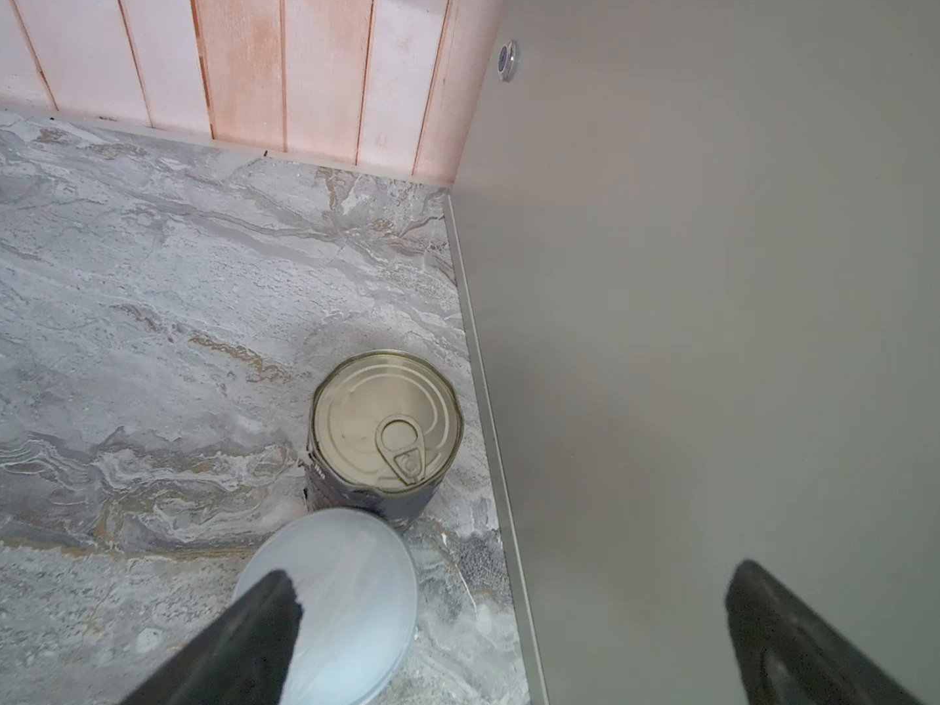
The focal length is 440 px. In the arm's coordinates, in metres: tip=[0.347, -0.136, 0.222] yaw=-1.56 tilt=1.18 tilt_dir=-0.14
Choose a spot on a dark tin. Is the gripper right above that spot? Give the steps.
Dark tin: at (384, 430)
Spot straight below the gripper: (406, 661)
Offset right in the picture ≈ -0.026 m
Offset up in the picture ≈ 0.084 m
Picture right, in the arm's axes = (cos(yaw), sin(yaw)) = (cos(-1.56), sin(-1.56)) = (0.011, -1.000)
Picture up, in the arm's axes = (-sin(yaw), cos(yaw)) = (1.000, 0.011)
Move = offset right · picture right + offset up · picture up = -0.026 · (0.011, -1.000) + 0.084 · (1.000, 0.011) = (0.084, 0.027) m
Target = tip + move = (0.347, -0.136) + (0.084, 0.027) = (0.431, -0.109) m
Length of the move = √(0.084² + 0.027²) = 0.088 m
Lined up (within 0.02 m)? 0.088 ≥ 0.02, so no
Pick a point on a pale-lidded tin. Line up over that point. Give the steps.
Pale-lidded tin: at (357, 607)
Spot straight below the gripper: (406, 661)
Offset right in the picture ≈ -0.024 m
Offset up in the picture ≈ 0.017 m
Picture right, in the arm's axes = (cos(yaw), sin(yaw)) = (cos(-1.56), sin(-1.56)) = (0.011, -1.000)
Picture up, in the arm's axes = (-sin(yaw), cos(yaw)) = (1.000, 0.011)
Move = offset right · picture right + offset up · picture up = -0.024 · (0.011, -1.000) + 0.017 · (1.000, 0.011) = (0.017, 0.024) m
Target = tip + move = (0.347, -0.136) + (0.017, 0.024) = (0.364, -0.112) m
Length of the move = √(0.017² + 0.024²) = 0.029 m
Already lined up (within 0.02 m)? 0.029 ≥ 0.02, so no
